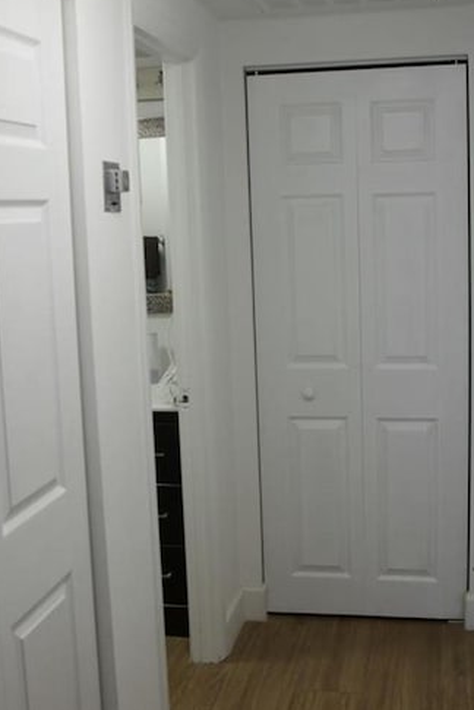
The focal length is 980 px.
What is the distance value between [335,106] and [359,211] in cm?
38

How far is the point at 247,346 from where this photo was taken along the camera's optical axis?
12.1 ft

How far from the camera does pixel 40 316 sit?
203 centimetres

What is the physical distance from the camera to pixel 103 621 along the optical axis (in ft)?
7.71

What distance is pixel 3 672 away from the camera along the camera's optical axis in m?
1.91

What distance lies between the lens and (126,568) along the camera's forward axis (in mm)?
2455

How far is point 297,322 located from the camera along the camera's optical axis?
12.0 feet

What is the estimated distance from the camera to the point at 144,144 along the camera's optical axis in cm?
403

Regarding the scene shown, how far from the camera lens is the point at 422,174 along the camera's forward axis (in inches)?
137

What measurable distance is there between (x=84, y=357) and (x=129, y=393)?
271 millimetres

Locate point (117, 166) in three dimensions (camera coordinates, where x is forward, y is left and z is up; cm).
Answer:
(239, 29, 46)

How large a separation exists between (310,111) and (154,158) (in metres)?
0.79

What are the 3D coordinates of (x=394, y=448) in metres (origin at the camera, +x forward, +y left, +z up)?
(3.64, -0.58, -0.35)

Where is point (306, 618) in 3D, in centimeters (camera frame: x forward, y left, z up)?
(379, -27, -102)

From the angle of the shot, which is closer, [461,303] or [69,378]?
[69,378]

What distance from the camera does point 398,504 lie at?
366 cm

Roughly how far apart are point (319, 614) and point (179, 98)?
1999mm

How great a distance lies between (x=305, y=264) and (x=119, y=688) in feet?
5.71

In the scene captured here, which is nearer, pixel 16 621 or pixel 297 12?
pixel 16 621

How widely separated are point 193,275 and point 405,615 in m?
1.54

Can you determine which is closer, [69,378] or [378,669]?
[69,378]
